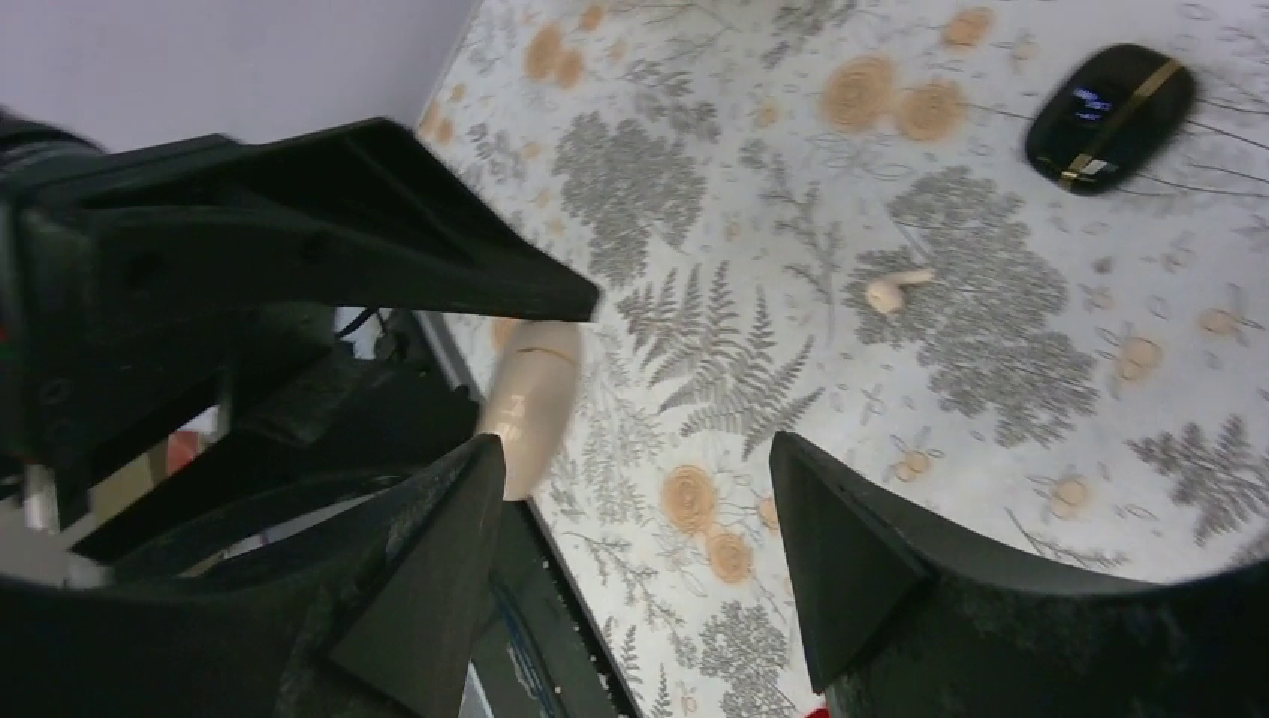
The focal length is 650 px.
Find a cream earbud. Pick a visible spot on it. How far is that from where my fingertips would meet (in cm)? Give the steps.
Where the fingertips would meet: pixel (637, 446), depth ≈ 14.9 cm
Cream earbud: pixel (526, 415), depth ≈ 16.7 cm
Forward = object depth − fingertip depth = 16.7 − 14.9 = 1.8 cm
Right of the fingertips ≈ -2.9 cm
Down from the fingertips ≈ -0.6 cm
Total distance = √(forward² + right² + down²) = √(1.8² + (-2.9)² + (-0.6)²) = 3.5 cm
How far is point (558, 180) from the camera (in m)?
0.482
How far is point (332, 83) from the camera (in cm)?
64.7
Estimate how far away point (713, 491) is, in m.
0.370
